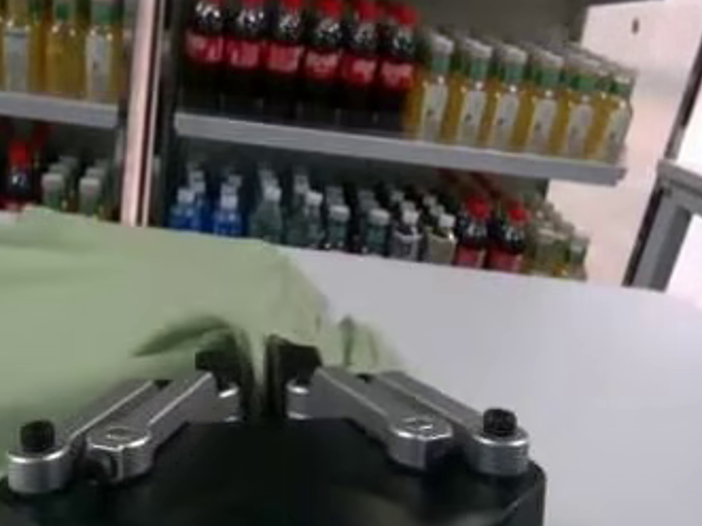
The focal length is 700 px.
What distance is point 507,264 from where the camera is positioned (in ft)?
4.71

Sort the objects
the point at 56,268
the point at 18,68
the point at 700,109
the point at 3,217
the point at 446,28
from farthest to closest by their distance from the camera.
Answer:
the point at 700,109, the point at 446,28, the point at 18,68, the point at 3,217, the point at 56,268

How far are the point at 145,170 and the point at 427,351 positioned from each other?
0.90 meters

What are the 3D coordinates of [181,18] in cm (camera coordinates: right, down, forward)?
(-29.1, -42.0, 115.5)

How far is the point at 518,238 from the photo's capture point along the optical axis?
1434mm

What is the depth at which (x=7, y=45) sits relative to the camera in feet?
3.82

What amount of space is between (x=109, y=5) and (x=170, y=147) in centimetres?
27.3

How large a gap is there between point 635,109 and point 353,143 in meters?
0.58

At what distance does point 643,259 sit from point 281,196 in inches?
27.29

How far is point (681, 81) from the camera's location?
131.9cm

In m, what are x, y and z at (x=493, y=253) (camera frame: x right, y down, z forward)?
(0.279, -0.020, 1.432)

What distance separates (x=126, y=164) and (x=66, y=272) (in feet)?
2.72

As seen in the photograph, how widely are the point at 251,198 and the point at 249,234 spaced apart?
84mm

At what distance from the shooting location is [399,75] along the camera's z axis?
4.301 ft

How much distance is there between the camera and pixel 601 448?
347 mm

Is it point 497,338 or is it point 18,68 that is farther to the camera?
point 18,68

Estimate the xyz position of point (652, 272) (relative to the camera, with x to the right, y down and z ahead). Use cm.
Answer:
(52.6, 1.6, 129.1)

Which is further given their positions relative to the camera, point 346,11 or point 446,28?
point 446,28

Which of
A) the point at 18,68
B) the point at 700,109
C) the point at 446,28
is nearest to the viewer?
the point at 18,68

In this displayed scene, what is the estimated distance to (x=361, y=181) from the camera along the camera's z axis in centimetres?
159.9

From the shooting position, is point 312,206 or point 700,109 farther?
point 700,109

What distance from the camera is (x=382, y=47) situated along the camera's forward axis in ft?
4.27

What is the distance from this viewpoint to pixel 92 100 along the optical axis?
47.97 inches
